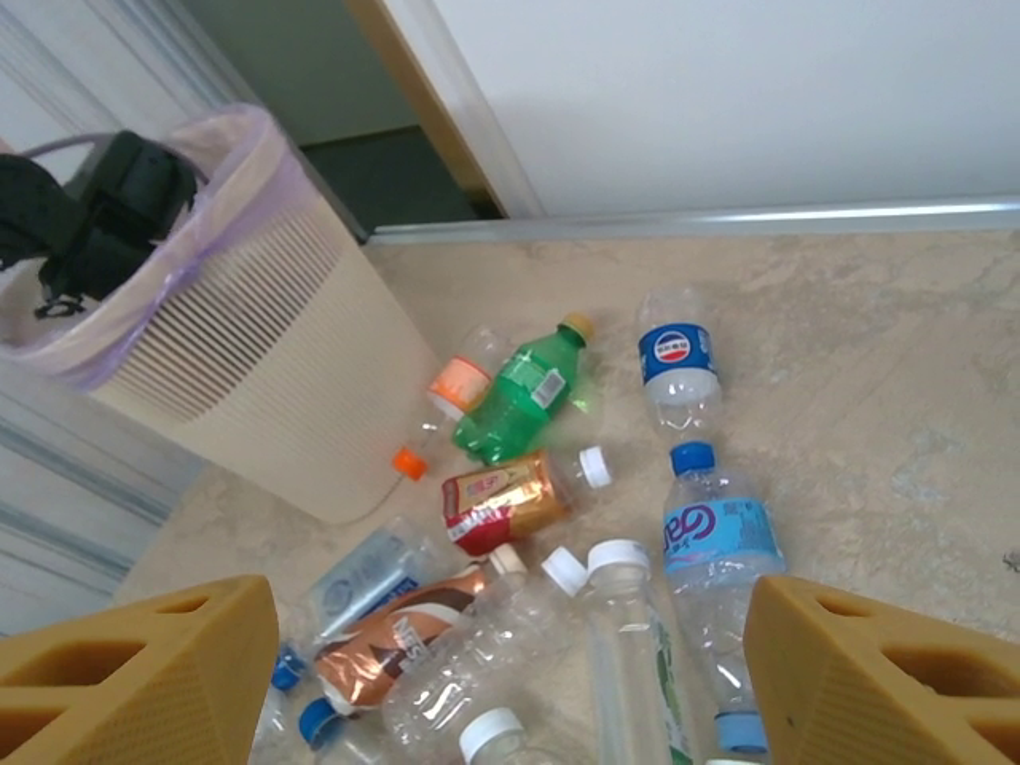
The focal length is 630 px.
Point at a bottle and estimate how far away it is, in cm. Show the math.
Pixel: (628, 638)
Opposite edges: (590, 661), (671, 649)
Apparent span = sqrt((671 - 590)^2 + (661 - 649)^2) = 82 px
Physical span: about 5.0 cm
Distance = focal length * physical span / apparent span = 630 * 5.0 / 82 = 38.4 cm
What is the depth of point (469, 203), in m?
0.909
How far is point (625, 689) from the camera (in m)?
0.359
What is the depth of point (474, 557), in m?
0.495
